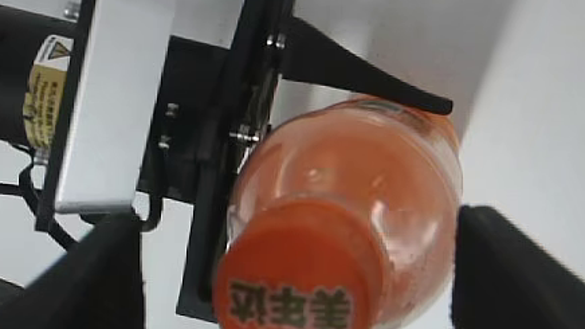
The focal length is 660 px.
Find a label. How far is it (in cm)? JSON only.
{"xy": [44, 86], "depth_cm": 25.0}
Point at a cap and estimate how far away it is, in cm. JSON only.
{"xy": [298, 284], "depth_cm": 11.3}
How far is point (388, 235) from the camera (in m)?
0.138
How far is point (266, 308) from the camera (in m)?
0.114
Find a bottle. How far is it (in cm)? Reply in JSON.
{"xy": [344, 207], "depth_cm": 12.6}
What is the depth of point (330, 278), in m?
0.112
